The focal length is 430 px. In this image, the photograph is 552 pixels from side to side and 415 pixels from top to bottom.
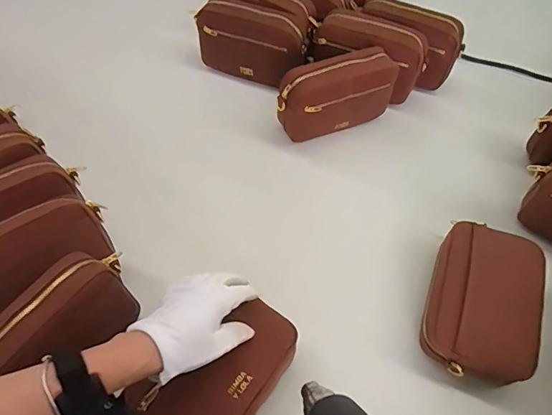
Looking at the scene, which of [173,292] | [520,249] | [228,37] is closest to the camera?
[173,292]

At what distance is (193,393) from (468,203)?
0.496 metres

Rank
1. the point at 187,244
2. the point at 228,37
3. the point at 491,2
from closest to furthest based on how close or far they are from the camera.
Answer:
the point at 187,244, the point at 228,37, the point at 491,2

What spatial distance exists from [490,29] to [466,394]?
0.987 m

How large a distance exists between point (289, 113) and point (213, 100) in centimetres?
19.2

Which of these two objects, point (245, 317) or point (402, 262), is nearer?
point (245, 317)

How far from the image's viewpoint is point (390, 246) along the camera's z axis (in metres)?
0.620

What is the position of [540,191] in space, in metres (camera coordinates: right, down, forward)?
(0.367, -0.022, 0.602)

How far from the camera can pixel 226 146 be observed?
0.758m

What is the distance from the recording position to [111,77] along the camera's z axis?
34.74 inches

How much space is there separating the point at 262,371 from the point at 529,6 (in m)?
1.110

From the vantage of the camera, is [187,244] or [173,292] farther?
[187,244]

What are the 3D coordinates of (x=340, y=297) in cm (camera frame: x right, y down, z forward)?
(8.9, 12.5, 60.4)

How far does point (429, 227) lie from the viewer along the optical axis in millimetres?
634

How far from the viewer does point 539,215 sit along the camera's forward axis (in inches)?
24.28

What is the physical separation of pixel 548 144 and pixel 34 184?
72.5cm

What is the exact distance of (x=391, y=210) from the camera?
2.139 feet

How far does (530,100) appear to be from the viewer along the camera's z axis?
82.5 cm

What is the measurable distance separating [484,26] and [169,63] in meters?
0.825

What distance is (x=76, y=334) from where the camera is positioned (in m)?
0.461

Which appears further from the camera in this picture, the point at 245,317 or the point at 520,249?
the point at 520,249

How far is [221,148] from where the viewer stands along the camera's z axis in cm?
75.6

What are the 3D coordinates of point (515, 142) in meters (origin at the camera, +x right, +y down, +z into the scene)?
(0.429, -0.116, 0.777)
